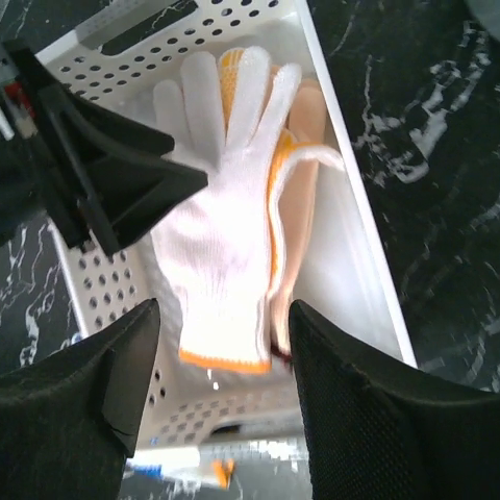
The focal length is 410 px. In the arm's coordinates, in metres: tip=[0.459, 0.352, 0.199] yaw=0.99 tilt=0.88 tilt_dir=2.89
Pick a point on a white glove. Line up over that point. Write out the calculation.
White glove: pixel (213, 244)
Going straight down, the gripper lands at: (311, 270)
Error right in the picture ≈ -0.067 m
Error up in the picture ≈ 0.020 m
Picture right, in the arm's axes = (cos(yaw), sin(yaw)) = (cos(0.99), sin(0.99)) = (0.549, 0.836)
Picture up, in the arm's axes = (-sin(yaw), cos(yaw)) = (-0.836, 0.549)
Move = error right * picture right + error up * picture up = -0.067 * (0.549, 0.836) + 0.020 * (-0.836, 0.549) = (-0.054, -0.045) m
New position = tip + move = (0.459, 0.352) + (-0.054, -0.045) = (0.405, 0.307) m
Length of the move = sqrt((-0.054)^2 + (-0.045)^2) = 0.070 m
Lined up before moving (within 0.02 m)? 0.070 >= 0.02, so no
